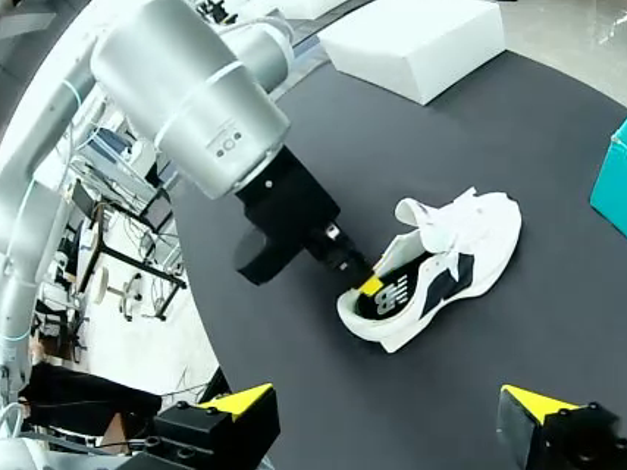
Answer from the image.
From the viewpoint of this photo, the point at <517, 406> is seventy-four millimetres away.
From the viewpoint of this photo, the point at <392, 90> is six hundred sixty-three millimetres away.
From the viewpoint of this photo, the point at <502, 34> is five hundred thirty millimetres away.
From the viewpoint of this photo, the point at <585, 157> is three hundred sixty-five millimetres away.
